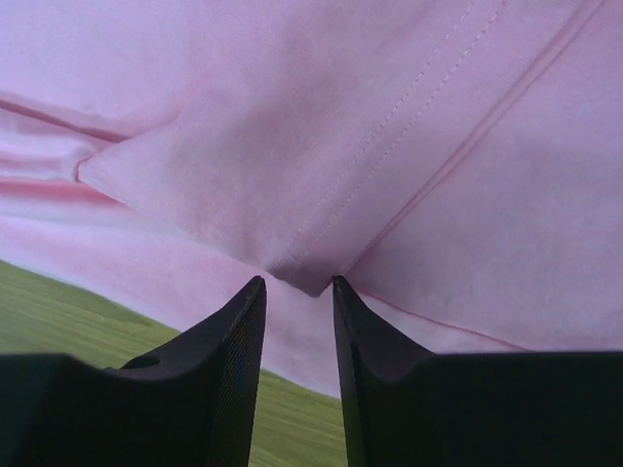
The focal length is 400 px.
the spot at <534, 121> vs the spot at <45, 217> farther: The spot at <45, 217>
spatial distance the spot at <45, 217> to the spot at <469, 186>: 0.188 metres
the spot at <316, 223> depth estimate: 0.151 metres
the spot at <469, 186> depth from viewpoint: 0.128 metres
